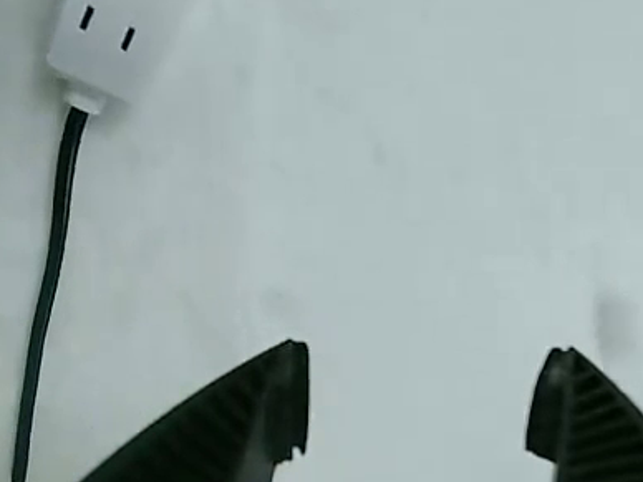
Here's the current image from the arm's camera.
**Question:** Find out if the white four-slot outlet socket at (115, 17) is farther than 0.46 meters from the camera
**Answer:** no

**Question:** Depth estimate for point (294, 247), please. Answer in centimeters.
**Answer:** 25.1 centimeters.

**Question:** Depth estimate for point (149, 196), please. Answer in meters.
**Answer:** About 0.244 meters from the camera.

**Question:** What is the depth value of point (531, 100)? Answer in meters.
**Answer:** 0.245 meters.

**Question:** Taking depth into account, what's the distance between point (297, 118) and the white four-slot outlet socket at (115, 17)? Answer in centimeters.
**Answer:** Approximately 6.2 centimeters.

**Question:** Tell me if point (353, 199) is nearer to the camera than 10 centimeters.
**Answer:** no

